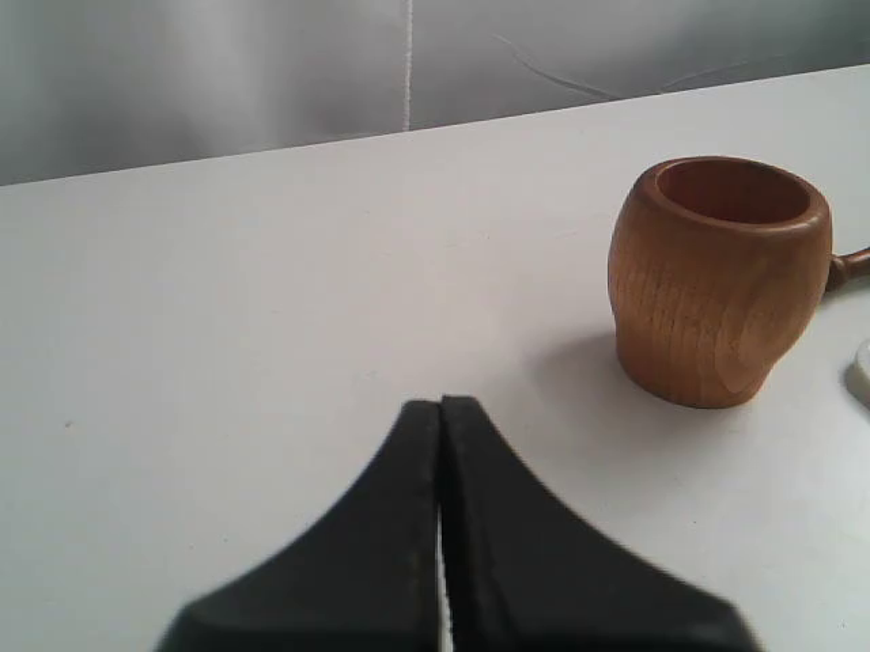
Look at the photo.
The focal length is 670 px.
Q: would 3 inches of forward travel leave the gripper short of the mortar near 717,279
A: yep
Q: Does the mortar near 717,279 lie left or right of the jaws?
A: right
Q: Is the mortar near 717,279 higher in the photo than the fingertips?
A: yep
